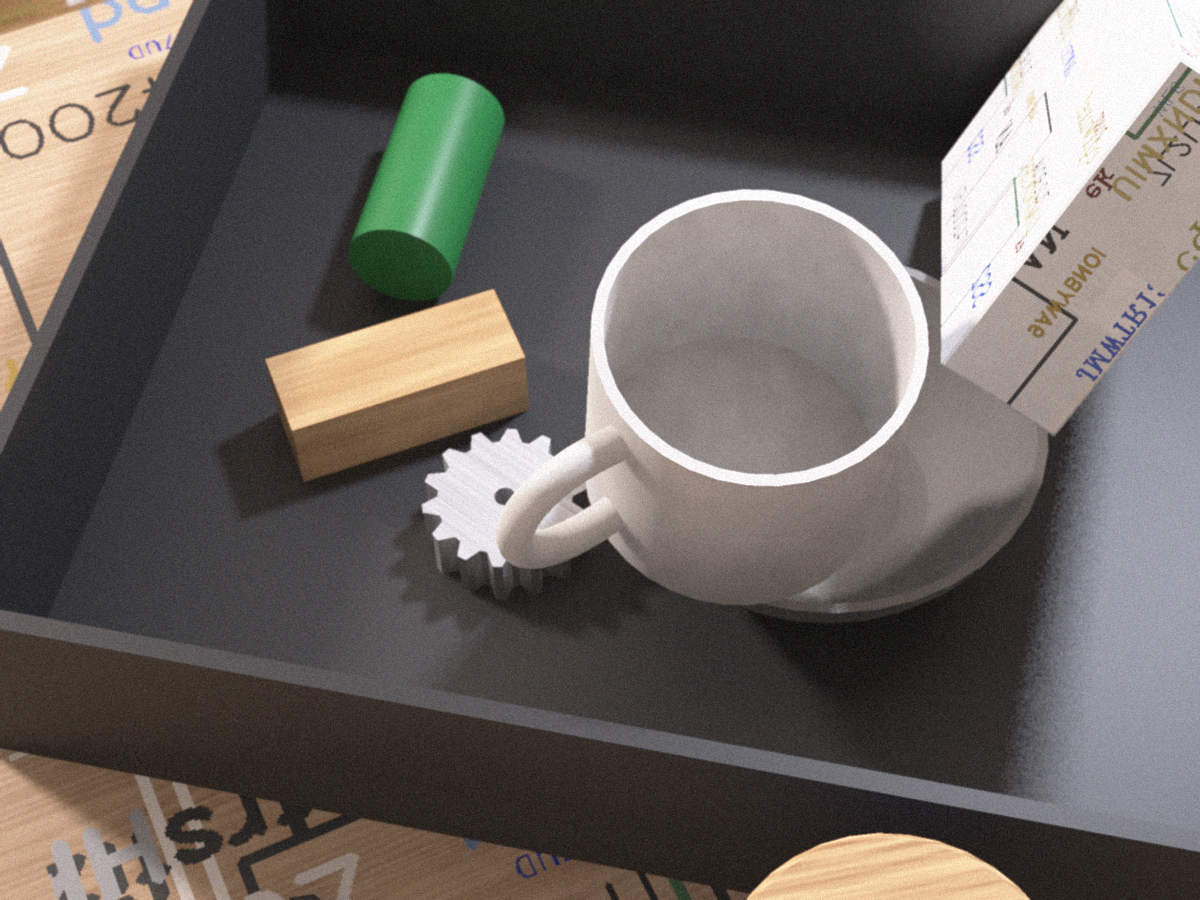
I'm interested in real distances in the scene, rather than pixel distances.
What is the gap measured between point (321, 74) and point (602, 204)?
121mm

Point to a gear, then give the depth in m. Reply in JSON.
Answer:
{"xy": [479, 506], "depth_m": 0.653}

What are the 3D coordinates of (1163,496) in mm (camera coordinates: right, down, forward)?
(175, 14, 673)

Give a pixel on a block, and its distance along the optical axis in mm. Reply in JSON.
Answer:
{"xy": [399, 384], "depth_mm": 670}

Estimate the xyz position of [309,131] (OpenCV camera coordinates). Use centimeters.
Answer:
(-10.3, -11.3, 77.1)

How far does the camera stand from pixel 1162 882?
0.543 metres

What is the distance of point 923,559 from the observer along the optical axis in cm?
65.0

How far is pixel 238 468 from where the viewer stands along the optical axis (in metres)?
0.686

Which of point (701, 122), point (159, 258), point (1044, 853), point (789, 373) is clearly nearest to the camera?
point (1044, 853)

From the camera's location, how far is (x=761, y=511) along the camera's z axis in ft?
1.790

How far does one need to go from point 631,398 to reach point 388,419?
9.0cm

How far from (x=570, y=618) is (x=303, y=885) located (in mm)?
112

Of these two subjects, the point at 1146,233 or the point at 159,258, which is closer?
the point at 1146,233

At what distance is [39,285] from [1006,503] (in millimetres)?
333

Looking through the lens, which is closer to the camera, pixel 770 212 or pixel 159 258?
pixel 770 212

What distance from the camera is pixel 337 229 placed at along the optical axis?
2.440 feet

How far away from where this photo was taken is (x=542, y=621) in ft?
2.137

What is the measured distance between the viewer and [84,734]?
61.3 cm

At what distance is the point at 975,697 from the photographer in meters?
0.633
